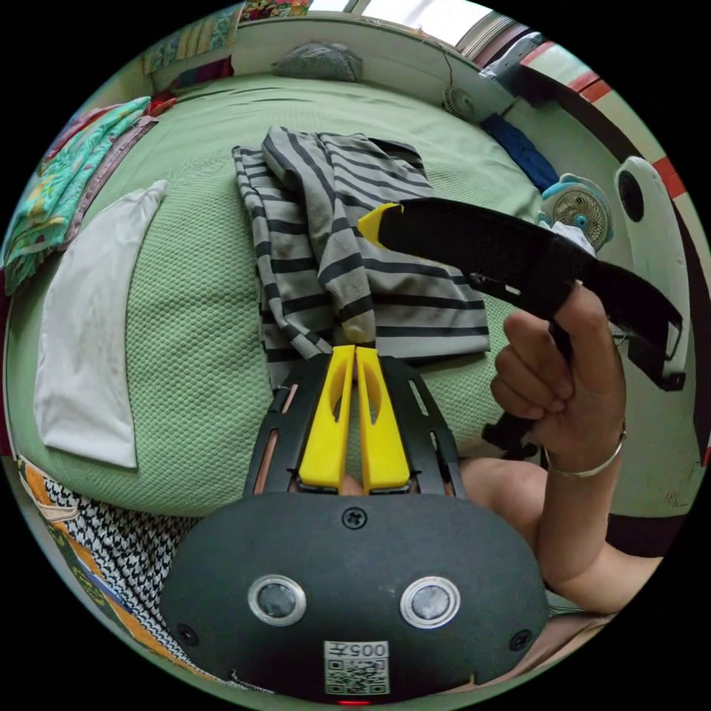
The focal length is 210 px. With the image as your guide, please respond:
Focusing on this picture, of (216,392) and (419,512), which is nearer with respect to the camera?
(419,512)

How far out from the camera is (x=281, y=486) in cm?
5.9

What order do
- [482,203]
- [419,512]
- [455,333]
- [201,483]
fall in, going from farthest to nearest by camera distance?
[482,203] → [455,333] → [201,483] → [419,512]

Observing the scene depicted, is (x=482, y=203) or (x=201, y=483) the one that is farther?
(x=482, y=203)

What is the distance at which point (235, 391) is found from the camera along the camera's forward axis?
0.610 feet

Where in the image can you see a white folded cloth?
(93,332)

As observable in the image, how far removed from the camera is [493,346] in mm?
273

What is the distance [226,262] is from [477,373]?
0.341 m

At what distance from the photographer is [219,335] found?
0.181 metres

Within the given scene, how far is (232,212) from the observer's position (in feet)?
0.602

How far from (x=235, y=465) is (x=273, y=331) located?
0.147 m

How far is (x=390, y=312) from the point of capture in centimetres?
21.4

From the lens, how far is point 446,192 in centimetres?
31.4

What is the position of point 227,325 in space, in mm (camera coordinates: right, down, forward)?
(-133, -37, 184)

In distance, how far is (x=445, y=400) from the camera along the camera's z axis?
24.6cm

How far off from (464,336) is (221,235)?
32.1 centimetres

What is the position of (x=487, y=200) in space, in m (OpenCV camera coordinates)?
(0.315, -0.392, 0.353)

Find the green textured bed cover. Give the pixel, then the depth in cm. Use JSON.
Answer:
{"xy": [201, 297], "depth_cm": 17.2}

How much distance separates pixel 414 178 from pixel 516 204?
38.9cm
